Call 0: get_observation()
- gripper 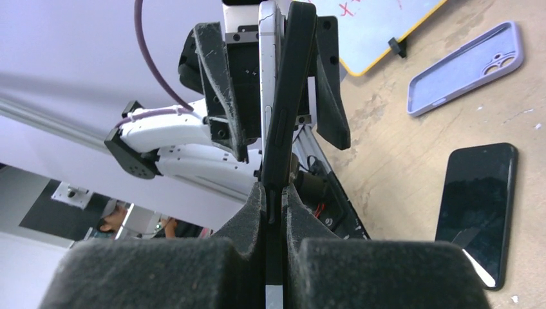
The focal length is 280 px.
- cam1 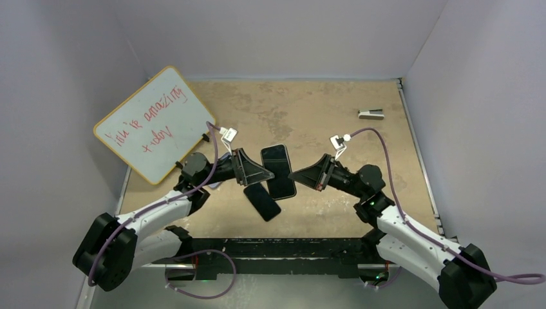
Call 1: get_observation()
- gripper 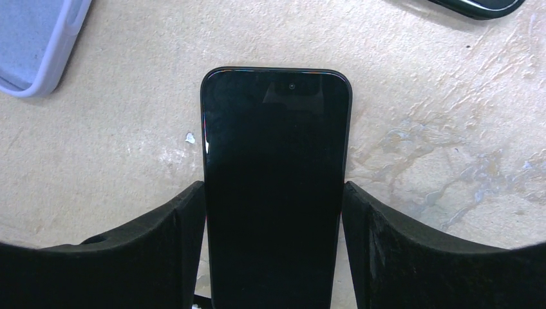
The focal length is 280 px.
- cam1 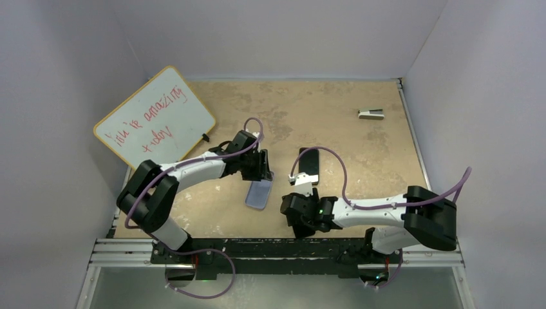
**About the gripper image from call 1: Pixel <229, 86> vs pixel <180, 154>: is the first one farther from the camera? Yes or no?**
no

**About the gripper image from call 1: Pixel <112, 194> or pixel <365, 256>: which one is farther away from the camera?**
pixel <112, 194>

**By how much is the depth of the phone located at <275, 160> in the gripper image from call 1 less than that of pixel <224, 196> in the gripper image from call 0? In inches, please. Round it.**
33 in

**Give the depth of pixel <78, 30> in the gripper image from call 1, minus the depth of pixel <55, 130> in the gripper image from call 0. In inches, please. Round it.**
-24 in

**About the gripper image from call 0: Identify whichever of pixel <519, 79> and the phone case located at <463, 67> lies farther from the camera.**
the phone case located at <463, 67>

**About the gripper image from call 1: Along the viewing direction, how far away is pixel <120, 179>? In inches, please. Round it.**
6 in

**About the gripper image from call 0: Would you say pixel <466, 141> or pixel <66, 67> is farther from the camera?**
pixel <66, 67>

